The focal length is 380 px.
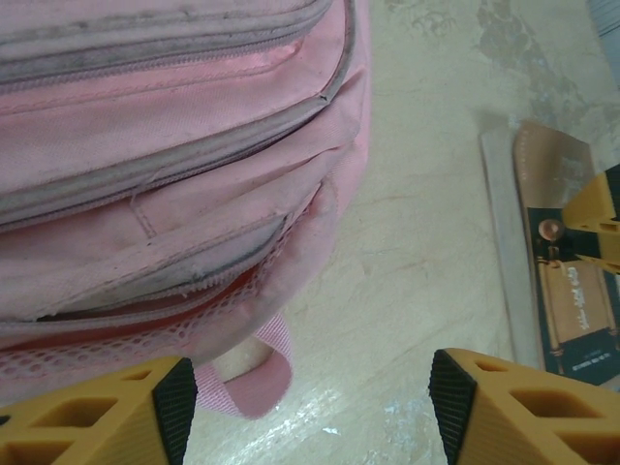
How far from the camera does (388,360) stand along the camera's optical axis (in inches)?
8.64

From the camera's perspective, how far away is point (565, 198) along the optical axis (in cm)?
31.6

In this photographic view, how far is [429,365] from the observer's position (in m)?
0.23

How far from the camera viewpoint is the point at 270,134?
0.14m

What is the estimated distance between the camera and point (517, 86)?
333 millimetres

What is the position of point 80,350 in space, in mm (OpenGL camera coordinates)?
(-70, -38, -117)

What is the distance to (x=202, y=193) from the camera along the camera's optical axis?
123 mm

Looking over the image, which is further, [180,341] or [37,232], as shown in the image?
[180,341]

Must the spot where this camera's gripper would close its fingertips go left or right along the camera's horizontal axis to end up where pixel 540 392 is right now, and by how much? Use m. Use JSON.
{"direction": "right", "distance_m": 0.043}

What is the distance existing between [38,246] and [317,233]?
0.291ft

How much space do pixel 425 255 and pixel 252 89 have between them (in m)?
0.16

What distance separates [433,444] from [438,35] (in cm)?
28.8

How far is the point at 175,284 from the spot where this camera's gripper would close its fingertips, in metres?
0.05

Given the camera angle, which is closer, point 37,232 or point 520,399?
point 520,399

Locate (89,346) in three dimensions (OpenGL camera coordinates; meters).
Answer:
(-0.069, -0.037, -0.119)

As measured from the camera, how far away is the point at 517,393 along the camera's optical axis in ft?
0.23

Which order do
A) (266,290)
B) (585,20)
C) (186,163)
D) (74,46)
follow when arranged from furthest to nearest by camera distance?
(585,20) → (266,290) → (186,163) → (74,46)

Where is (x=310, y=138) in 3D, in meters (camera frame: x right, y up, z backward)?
(0.002, 0.036, -0.149)

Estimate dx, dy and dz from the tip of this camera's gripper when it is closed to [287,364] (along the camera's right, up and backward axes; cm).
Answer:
(-1.0, -3.2, -9.1)

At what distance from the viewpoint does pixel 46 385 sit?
11.2 centimetres

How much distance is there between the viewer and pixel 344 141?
0.16 metres

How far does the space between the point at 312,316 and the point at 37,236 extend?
131 millimetres

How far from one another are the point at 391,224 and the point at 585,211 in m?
0.14

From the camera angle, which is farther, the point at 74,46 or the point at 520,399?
the point at 74,46

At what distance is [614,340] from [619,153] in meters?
0.22

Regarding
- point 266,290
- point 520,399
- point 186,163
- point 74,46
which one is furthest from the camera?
point 266,290

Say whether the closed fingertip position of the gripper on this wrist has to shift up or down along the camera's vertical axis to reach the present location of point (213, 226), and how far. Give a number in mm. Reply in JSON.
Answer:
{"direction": "up", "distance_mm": 35}
